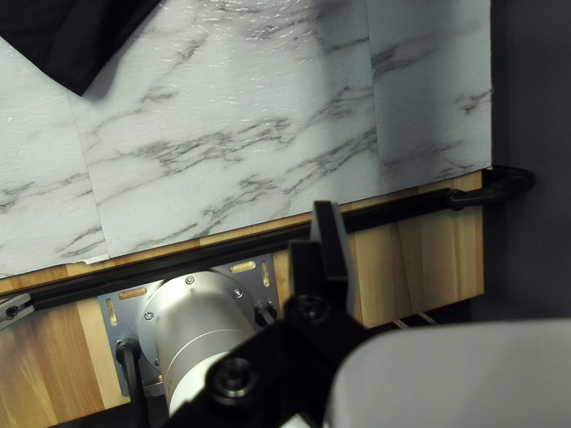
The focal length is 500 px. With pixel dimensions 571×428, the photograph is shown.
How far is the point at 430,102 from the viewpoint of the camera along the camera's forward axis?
0.568 meters

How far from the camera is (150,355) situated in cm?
52.3

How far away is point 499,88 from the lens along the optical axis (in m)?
0.637

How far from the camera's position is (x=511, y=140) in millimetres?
646

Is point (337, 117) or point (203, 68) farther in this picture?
point (337, 117)

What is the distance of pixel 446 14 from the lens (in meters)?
0.548

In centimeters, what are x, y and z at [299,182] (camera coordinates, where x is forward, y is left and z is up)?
(53.7, -1.5, 3.4)

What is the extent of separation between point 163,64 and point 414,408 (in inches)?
17.56

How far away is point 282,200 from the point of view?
0.535 meters

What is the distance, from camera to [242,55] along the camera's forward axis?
0.484 meters

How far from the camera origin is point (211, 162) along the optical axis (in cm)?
49.9

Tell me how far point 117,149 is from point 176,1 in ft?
0.485

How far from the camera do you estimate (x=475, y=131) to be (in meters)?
0.598

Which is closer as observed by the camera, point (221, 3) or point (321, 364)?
point (321, 364)

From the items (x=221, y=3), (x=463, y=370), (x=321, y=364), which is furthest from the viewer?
(x=221, y=3)

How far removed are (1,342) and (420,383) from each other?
51.3 centimetres

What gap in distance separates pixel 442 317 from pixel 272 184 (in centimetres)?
35.5

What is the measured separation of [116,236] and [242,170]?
143mm

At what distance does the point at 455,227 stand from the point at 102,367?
44.6cm

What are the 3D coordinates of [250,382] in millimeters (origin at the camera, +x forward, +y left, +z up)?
(94, 7, -32)

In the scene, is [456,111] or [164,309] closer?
[164,309]

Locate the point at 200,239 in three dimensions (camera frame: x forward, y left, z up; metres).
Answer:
(0.517, 0.089, -0.026)

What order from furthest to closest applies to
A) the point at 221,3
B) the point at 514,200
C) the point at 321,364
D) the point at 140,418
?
the point at 514,200
the point at 140,418
the point at 221,3
the point at 321,364
